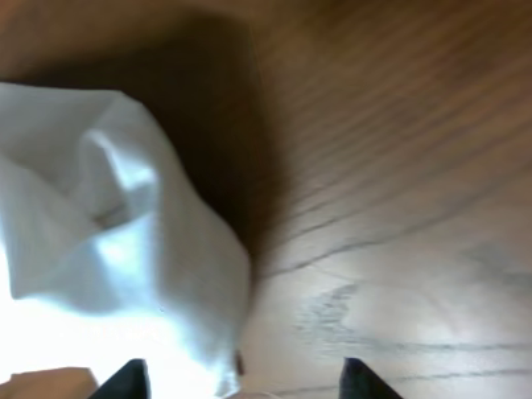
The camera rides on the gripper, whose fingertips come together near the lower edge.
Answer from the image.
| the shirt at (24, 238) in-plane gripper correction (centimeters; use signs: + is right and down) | [-7.3, -1.2] |
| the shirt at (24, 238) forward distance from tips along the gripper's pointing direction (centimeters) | 5.6 |
